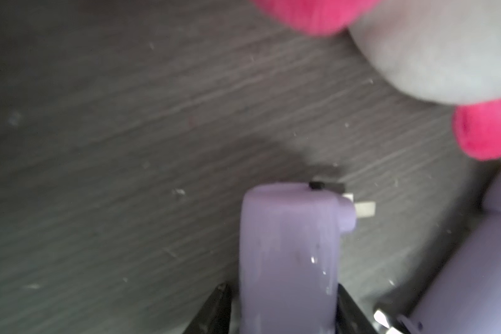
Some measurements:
Question: In the camera on the hand, the white plush toy at (458, 44) is how much up or down from the gripper center line?
Answer: Go 9.1 cm up.

Question: To center the pale prong at (365, 211) on the gripper's axis, what sideways and vertical motion is required?
Answer: Just 4.4 cm to the right and 2.7 cm up.

Question: Gripper needs to go left or right to reach the white plush toy at (458, 44)?
Answer: Hmm, right.

Question: Is the gripper going to be short of the pale prong at (365, 211) even after moving 1 cm in the direction it points? Yes or no?
Answer: yes

